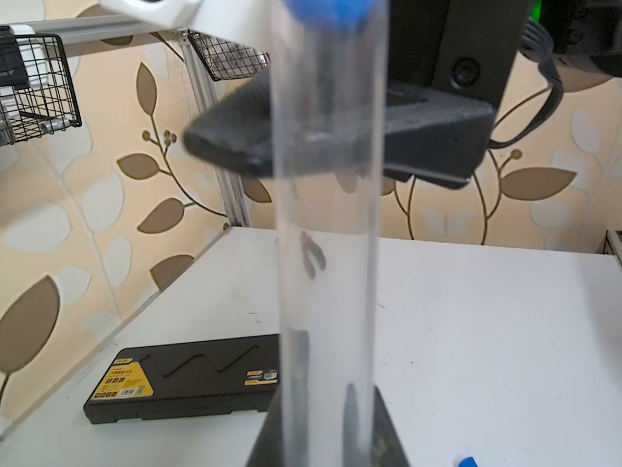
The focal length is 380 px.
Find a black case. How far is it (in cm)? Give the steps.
Location: (207, 377)
Opposite edges: (178, 343), (183, 417)
Span in pixels = √((183 − 178)² + (417 − 343)²) = 74 px
True span ≈ 8.8 cm
Distance from the camera = focal length × true span / span in pixels = 380 × 8.8 / 74 = 45.2 cm
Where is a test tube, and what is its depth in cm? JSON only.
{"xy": [320, 445], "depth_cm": 6.4}
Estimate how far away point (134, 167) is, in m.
0.65
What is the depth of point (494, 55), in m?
0.11
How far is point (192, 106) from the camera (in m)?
0.77
